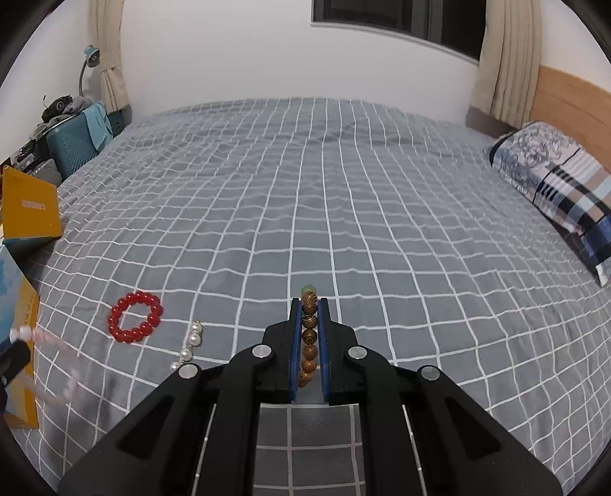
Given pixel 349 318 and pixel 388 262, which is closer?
pixel 349 318

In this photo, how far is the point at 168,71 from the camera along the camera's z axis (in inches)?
27.79

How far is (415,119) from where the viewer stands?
799 millimetres

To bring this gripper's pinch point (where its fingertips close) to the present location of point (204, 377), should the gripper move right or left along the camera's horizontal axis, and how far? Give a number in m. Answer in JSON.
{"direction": "left", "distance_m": 0.037}

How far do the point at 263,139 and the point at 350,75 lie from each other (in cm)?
52.6

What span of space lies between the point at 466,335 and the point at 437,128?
0.88m

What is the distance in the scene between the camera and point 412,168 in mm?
543

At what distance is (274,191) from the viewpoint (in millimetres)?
413

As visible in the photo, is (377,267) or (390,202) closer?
(377,267)

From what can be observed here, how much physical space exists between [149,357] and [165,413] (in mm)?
174

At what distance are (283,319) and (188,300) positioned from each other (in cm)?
10.4

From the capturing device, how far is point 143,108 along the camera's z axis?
810mm

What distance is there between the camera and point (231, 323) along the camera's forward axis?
0.677ft

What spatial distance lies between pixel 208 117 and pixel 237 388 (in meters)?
0.98

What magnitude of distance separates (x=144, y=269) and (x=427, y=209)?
0.47 metres

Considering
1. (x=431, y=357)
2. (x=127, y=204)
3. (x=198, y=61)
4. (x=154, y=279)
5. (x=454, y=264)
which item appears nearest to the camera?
(x=431, y=357)

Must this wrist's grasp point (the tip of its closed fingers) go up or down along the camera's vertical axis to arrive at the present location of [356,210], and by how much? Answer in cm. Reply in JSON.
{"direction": "up", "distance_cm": 9.9}

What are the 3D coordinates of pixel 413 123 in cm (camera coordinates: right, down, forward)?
(39.3, -48.5, 76.2)

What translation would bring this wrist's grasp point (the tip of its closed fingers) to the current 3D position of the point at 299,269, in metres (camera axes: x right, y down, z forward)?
(-0.016, -0.013, 0.138)

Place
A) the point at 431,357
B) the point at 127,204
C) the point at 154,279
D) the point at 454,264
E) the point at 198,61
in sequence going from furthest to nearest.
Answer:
the point at 198,61 → the point at 127,204 → the point at 454,264 → the point at 154,279 → the point at 431,357

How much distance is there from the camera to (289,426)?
0.14m

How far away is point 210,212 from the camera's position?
0.35 metres

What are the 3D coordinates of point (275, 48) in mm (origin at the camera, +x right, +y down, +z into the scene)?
(-154, -828, 701)

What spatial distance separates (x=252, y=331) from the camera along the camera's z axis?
0.20 m

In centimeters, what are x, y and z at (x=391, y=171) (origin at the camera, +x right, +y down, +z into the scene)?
(18.9, -18.5, 52.2)

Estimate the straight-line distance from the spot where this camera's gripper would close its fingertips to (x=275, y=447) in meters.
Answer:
0.12

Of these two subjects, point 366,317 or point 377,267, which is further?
point 377,267
